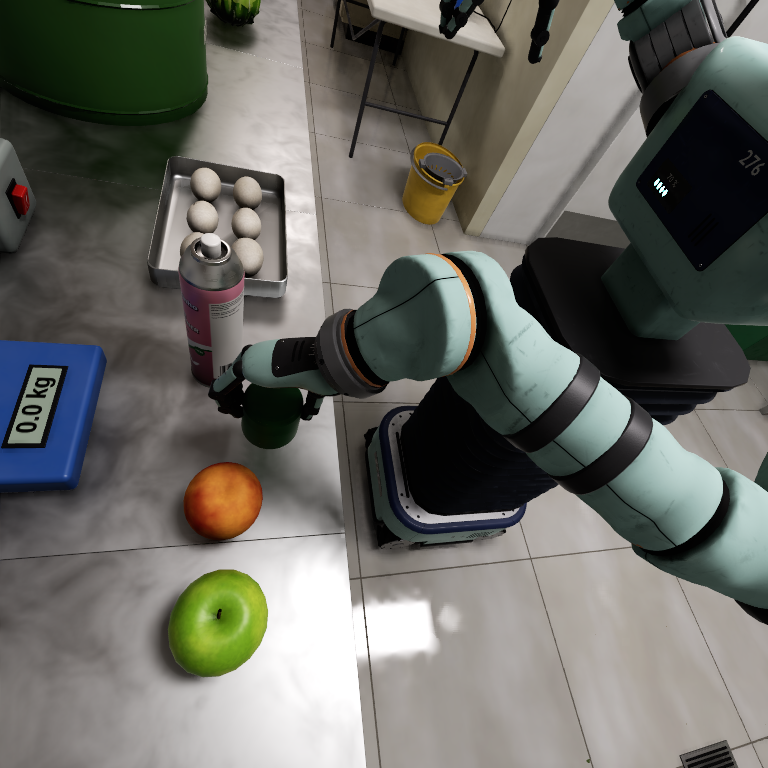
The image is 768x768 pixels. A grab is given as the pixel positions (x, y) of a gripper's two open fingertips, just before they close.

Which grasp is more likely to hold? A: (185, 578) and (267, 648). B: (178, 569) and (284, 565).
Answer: A

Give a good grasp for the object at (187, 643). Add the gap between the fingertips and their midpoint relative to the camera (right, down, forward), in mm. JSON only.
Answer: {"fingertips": [[157, 651], [274, 593]], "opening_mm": 90, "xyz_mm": [-130, 188, 338]}

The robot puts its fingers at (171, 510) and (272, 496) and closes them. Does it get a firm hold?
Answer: Yes

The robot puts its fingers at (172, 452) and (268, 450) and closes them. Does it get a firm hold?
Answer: No

